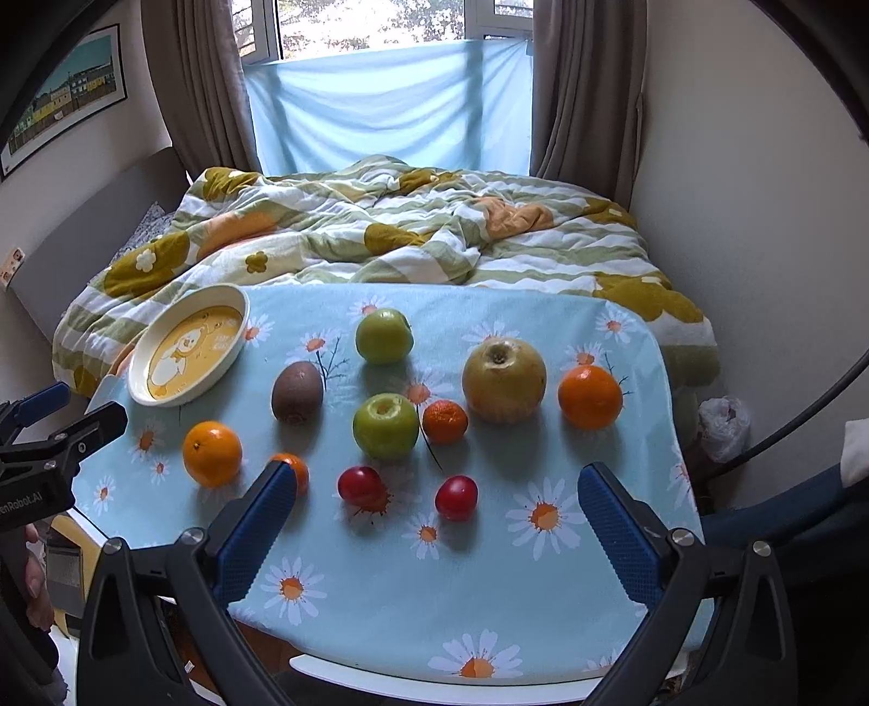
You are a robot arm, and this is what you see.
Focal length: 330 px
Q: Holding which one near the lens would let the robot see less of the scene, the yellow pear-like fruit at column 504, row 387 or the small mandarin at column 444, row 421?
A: the yellow pear-like fruit
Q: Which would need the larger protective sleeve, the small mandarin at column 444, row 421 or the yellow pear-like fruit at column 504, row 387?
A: the yellow pear-like fruit
